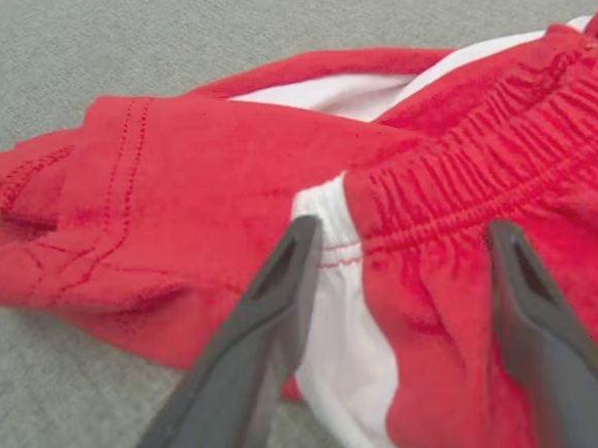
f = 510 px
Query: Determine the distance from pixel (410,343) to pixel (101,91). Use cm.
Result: 17.6 cm
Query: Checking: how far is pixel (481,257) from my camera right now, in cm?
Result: 10.7 cm
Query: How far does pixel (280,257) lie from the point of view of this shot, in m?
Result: 0.096 m
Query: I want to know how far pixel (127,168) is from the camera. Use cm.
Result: 15.3 cm
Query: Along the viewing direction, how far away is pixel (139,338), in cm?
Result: 13.6 cm
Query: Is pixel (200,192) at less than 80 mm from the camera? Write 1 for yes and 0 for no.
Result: 0
